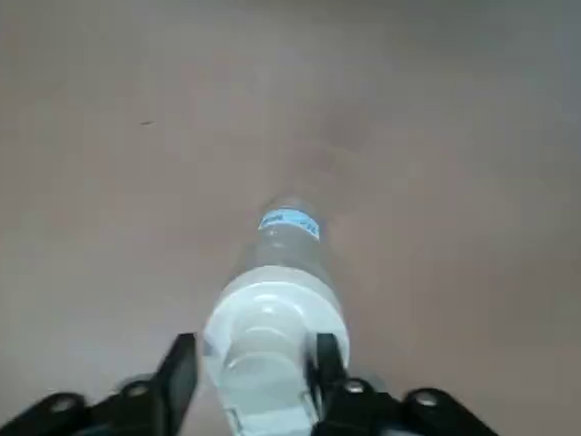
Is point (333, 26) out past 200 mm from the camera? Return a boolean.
True
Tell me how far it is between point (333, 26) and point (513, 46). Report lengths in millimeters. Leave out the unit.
157
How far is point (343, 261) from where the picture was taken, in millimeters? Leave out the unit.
383
